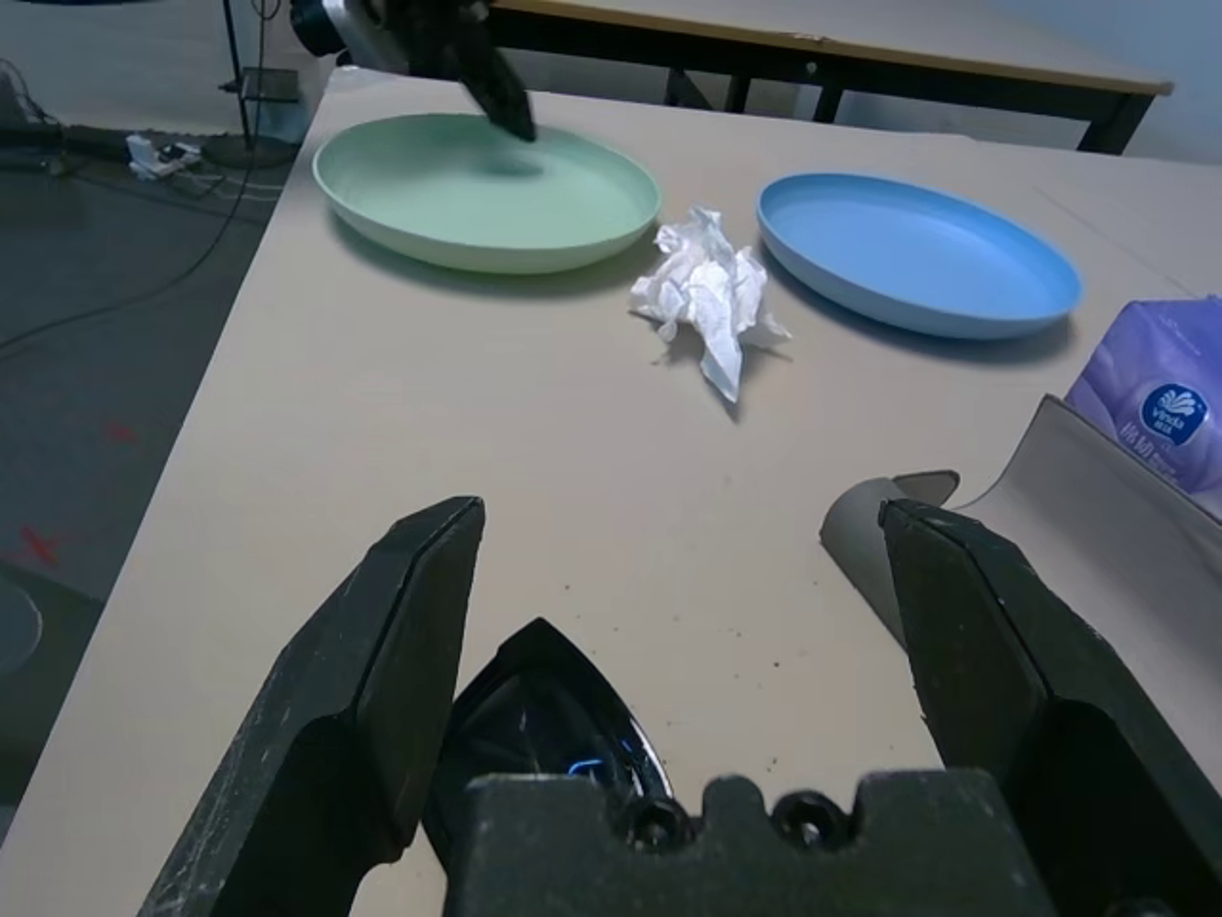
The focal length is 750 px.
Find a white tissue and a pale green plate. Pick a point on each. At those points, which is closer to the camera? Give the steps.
White tissue: at (707, 285), depth ≈ 33.7 cm
Pale green plate: at (443, 190), depth ≈ 43.0 cm
Comparison: 33.7 < 43.0
Closer to the camera: white tissue
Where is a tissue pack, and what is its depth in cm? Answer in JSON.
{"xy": [1148, 386], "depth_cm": 30.4}
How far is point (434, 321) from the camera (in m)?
0.32
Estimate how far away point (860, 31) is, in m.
1.14
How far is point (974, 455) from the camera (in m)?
0.31
